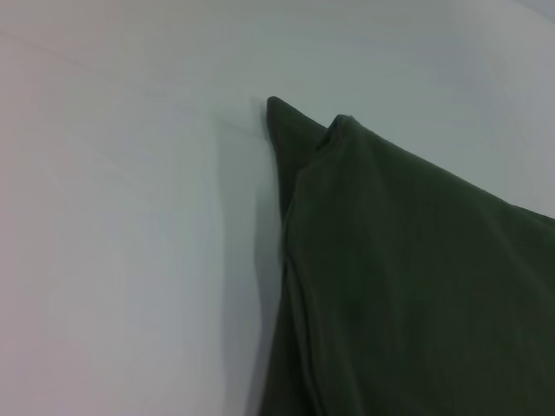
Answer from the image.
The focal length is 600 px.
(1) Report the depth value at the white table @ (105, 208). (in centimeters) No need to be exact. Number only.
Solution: 23
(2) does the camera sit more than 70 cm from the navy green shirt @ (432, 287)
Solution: no
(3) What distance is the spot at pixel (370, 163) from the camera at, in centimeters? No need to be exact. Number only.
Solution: 35
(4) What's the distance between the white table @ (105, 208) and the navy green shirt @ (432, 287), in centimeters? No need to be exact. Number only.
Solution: 16
